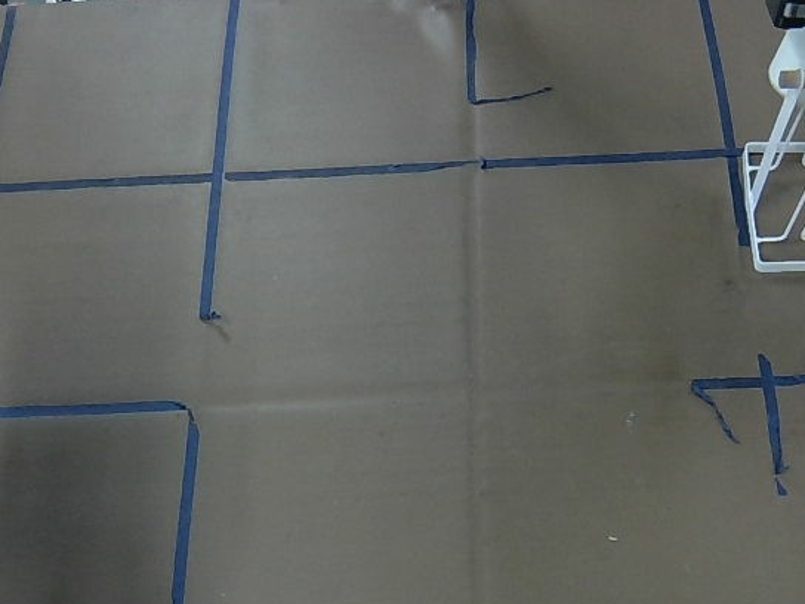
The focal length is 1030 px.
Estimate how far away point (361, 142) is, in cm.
100.0
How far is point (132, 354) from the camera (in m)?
0.917
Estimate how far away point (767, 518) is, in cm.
82.7
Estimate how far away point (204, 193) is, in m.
0.989
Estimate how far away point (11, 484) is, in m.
0.872
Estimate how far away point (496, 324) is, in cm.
90.9
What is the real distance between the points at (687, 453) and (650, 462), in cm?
3.3
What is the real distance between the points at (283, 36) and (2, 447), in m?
0.500
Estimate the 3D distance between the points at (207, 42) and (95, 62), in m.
0.118
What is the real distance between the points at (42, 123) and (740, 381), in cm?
72.4
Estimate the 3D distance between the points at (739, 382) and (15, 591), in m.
0.619
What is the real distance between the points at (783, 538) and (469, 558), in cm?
25.0
